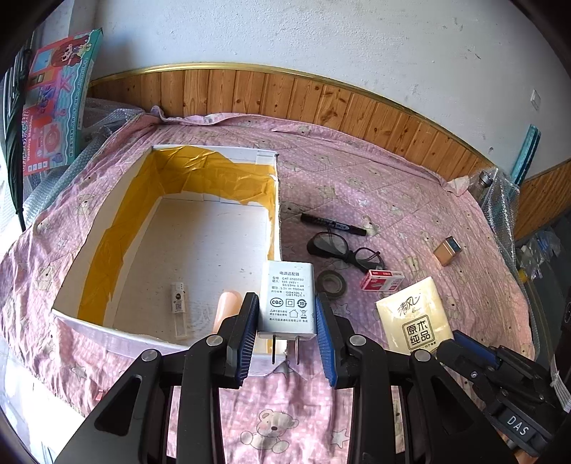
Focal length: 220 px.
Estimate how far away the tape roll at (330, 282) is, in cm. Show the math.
Actual span ≈ 4.9 cm
Opposite edges: (318, 275), (344, 293)
Span in the image = √((344 - 318)² + (293 - 275)²) = 32 px
Distance from the camera = focal length × actual span / span in the image = 220 × 4.9 / 32 = 33.7 cm
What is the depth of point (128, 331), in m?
0.218
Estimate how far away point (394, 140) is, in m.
0.660
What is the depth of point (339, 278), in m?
0.334
